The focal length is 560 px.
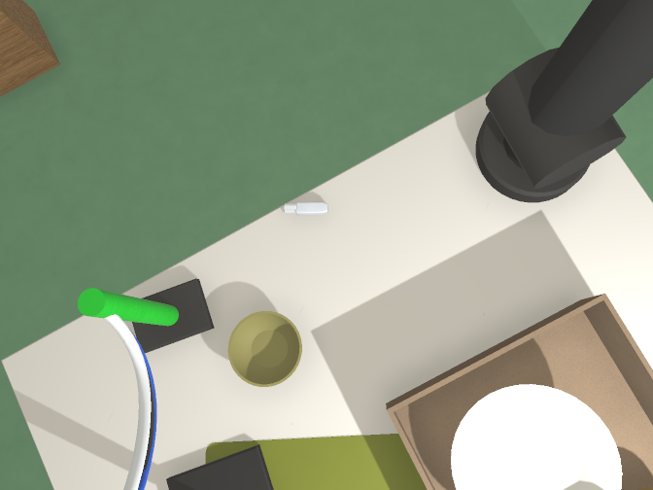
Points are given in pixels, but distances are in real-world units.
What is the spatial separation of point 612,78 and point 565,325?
0.310 m

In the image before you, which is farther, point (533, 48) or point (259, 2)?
point (259, 2)

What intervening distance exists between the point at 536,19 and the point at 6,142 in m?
1.594

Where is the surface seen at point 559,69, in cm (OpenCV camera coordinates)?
(20.5, -15.4, 49.1)

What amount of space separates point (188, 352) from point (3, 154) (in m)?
1.333

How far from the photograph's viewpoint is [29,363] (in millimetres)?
707

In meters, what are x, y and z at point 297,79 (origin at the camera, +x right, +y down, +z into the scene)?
(-0.083, -0.483, 1.650)

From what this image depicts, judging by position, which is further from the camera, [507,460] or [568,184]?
[568,184]

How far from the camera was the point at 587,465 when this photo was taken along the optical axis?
0.567m

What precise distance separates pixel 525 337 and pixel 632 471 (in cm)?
20.4

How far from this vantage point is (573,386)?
0.637 meters

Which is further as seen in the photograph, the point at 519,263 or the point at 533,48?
the point at 533,48

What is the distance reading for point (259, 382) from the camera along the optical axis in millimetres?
650

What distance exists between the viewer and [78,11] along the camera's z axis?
1.762m

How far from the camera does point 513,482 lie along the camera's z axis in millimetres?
587

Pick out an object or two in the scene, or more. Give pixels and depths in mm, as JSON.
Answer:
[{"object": "plug", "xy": [306, 208], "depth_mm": 698}, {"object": "bowl", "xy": [264, 348], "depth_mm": 678}]

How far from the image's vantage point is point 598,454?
560 millimetres

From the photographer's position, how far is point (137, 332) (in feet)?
2.247
